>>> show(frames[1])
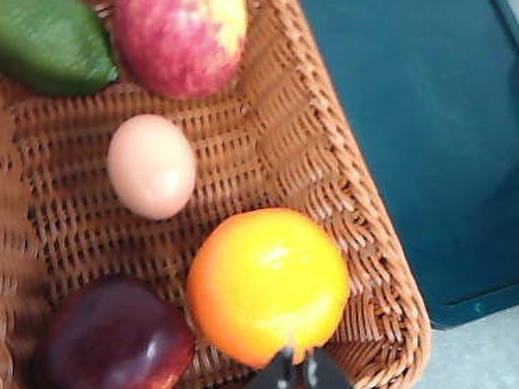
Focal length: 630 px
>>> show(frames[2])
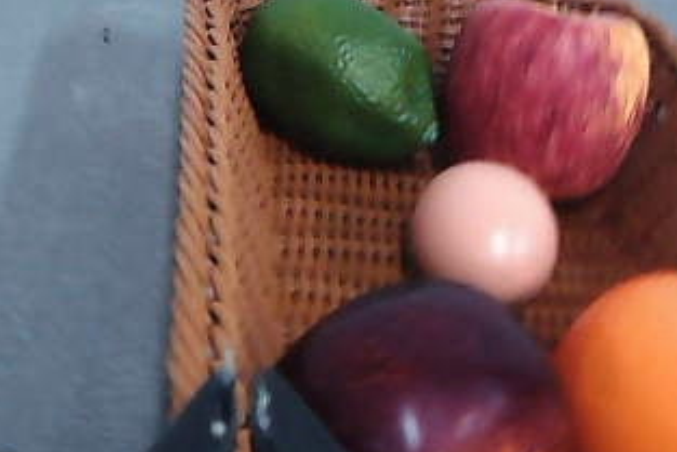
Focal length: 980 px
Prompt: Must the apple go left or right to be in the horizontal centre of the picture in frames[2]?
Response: left

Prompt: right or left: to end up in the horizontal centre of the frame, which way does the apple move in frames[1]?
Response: right

